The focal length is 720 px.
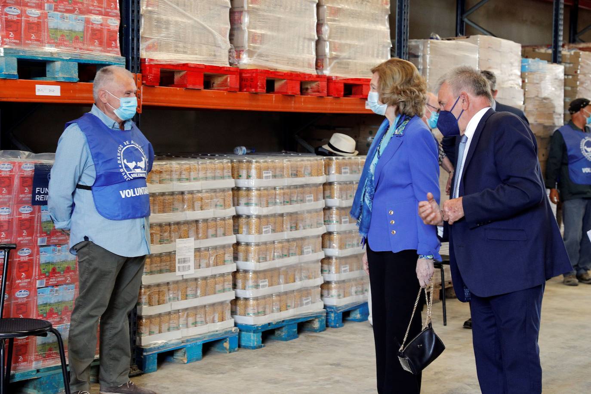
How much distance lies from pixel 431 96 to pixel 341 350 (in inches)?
97.5

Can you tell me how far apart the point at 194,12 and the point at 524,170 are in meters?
3.43

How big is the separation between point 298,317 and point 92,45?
3.22m

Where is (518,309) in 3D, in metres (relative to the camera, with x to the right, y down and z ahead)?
(1.15, 0.59, 3.76)

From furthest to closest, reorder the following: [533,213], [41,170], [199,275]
[199,275] > [41,170] > [533,213]

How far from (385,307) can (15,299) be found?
8.33ft

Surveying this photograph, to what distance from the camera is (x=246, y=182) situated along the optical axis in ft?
21.6

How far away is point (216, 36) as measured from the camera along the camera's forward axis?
625 centimetres

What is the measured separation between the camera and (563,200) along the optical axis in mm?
10117

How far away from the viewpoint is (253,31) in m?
6.52

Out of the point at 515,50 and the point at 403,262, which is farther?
the point at 515,50

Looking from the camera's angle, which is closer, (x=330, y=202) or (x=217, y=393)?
(x=217, y=393)

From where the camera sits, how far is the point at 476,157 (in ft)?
12.6

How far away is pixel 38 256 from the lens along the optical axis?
16.7ft

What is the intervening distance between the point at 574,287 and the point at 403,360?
653 cm

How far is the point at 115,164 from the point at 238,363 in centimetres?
224

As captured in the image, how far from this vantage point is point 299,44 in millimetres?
6980

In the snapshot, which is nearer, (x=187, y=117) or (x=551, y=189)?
(x=187, y=117)

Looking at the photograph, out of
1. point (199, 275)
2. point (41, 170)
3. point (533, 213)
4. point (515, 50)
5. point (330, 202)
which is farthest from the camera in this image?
point (515, 50)

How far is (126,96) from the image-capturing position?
4.91 meters

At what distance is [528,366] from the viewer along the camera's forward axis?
379 cm

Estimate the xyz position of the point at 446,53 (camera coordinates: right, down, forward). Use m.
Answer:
(1.77, -1.67, 8.48)

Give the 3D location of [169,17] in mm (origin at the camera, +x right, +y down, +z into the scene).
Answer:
(-1021, -1449, 5855)
